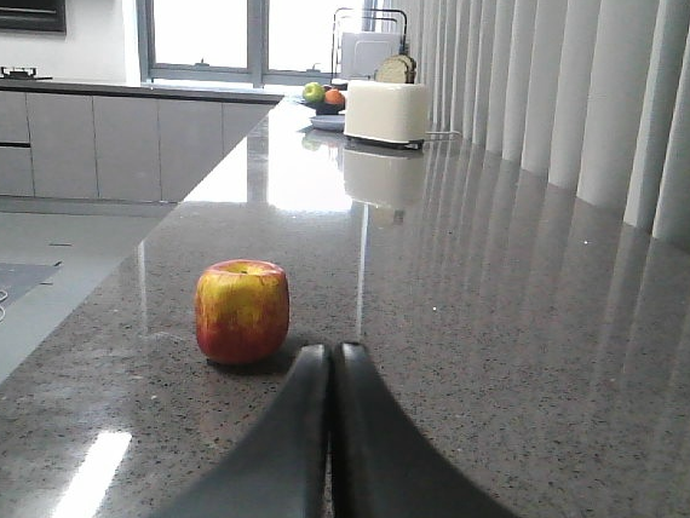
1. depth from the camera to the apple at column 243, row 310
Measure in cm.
About 40.3cm from the camera.
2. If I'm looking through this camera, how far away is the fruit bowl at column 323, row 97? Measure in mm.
About 2383mm from the camera.
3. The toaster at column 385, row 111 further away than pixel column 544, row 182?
Yes.
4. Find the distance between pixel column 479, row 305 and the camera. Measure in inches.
It's about 22.4in away.
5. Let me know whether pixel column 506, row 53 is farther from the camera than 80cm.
Yes.
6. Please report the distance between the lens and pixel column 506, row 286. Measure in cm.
Somewhere near 62.3cm.
